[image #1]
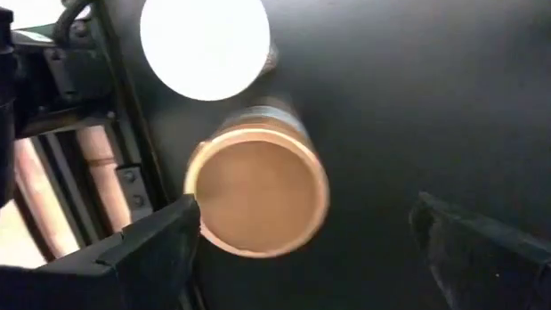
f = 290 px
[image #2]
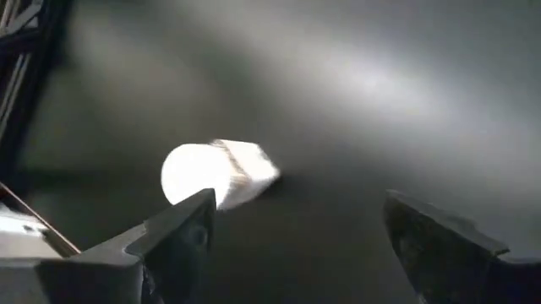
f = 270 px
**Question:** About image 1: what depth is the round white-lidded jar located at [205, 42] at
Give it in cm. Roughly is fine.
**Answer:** 11

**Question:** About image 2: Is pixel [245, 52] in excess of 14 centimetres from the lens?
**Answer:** yes

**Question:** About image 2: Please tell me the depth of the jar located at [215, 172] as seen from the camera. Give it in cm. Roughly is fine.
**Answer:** 18

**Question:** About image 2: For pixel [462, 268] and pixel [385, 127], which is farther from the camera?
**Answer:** pixel [385, 127]

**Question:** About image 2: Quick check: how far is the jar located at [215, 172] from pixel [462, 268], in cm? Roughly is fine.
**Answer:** 14

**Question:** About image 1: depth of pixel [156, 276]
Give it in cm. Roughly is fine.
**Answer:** 7

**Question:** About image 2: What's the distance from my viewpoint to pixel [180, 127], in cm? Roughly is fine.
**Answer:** 32

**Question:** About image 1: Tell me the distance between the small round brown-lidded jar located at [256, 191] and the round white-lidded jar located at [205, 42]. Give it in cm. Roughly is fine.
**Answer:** 6

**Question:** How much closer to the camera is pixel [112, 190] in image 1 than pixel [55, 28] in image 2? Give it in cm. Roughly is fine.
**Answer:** 16

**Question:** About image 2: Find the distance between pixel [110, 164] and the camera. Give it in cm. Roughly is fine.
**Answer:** 36

